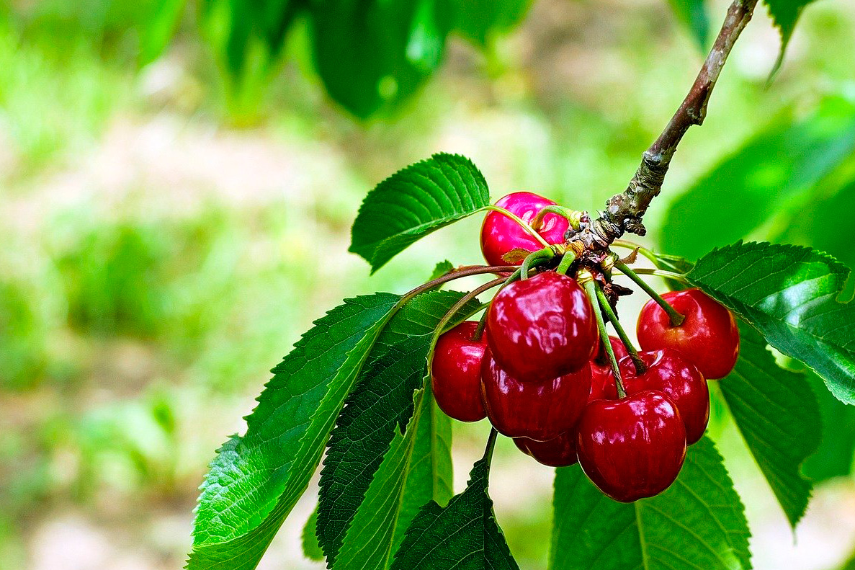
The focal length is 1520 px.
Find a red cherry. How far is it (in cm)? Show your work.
Location: (631, 445)
Edges: (582, 465), (684, 426)
Size in pixels = √((684 − 582)² + (465 − 426)²) = 109 px
Actual size ≈ 2.3 cm
Depth = focal length × actual size / size in pixels = 1520 × 2.3 / 109 = 32.1 cm
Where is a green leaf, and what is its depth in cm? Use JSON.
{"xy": [268, 466], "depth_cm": 32.3}
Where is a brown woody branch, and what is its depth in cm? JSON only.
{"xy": [669, 137], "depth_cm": 32.6}
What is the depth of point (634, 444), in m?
0.310
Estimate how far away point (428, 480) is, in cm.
35.6
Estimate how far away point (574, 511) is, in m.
0.370
